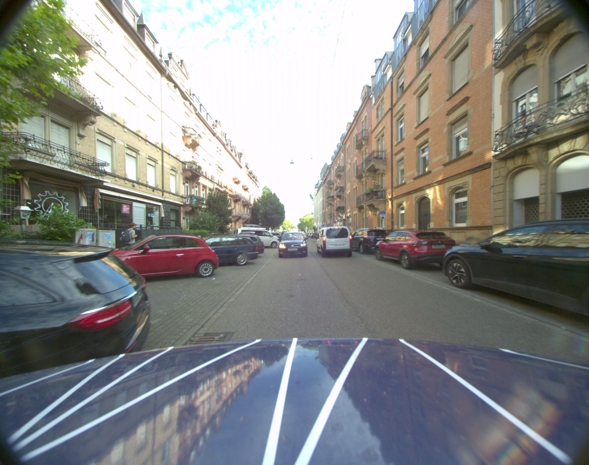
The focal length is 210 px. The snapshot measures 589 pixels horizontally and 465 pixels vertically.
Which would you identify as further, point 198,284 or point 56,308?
point 198,284

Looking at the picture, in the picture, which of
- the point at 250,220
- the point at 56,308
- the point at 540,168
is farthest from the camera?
the point at 250,220

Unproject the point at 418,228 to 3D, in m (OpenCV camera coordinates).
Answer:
(8.21, -0.45, 13.86)

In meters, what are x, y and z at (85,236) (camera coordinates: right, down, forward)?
(-7.85, 0.05, 7.72)

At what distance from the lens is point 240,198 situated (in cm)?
4080

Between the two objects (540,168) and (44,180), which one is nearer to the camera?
(540,168)

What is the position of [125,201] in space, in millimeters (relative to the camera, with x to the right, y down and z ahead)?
(-11877, -2346, 14451)

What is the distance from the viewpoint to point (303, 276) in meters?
7.88

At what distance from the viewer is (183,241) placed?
683cm

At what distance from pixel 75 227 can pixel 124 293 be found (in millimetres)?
7600

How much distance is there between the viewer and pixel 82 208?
11.3 m

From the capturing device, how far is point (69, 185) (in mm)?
10673

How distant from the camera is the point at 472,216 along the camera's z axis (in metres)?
9.37

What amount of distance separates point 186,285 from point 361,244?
10782mm

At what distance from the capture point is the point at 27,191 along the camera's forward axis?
894cm

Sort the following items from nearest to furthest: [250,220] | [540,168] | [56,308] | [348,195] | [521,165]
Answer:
1. [56,308]
2. [540,168]
3. [521,165]
4. [348,195]
5. [250,220]

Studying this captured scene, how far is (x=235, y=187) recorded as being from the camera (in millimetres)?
41375

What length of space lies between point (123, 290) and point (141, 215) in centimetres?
1697

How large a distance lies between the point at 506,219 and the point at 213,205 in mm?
23034

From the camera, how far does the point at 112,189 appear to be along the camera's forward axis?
13147mm

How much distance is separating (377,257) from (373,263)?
334 mm

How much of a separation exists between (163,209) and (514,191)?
892 inches

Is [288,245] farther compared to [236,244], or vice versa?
[288,245]
